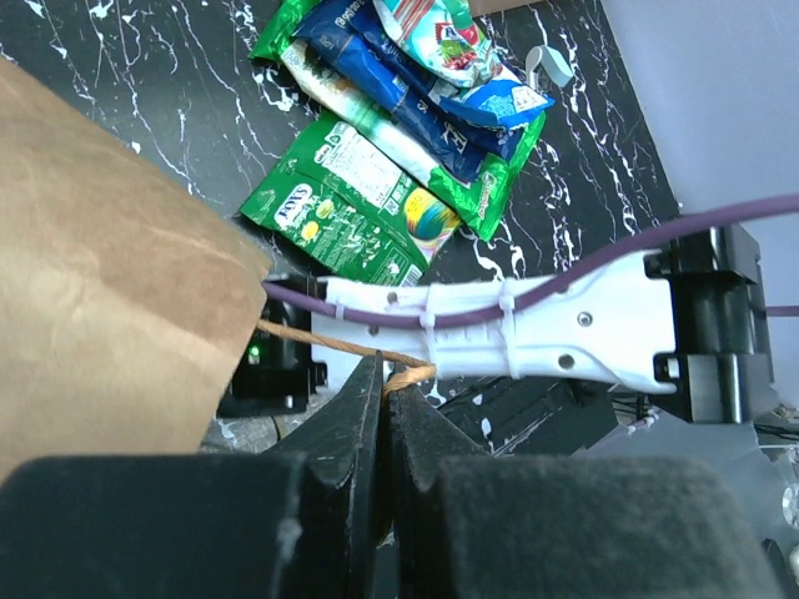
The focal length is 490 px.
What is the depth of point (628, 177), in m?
0.67
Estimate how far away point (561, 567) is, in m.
0.03
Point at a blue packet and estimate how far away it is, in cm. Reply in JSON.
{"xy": [337, 44], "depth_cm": 41.6}
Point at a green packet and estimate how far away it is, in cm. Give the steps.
Location: (333, 194)
Endpoints: (281, 158), (427, 266)
Size in the image = √((427 - 281)² + (266 - 158)²) = 182 px
Actual size ≈ 16.0 cm
Depth = focal length × actual size / size in the image = 490 × 16.0 / 182 = 43.1 cm
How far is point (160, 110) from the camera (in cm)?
38.4
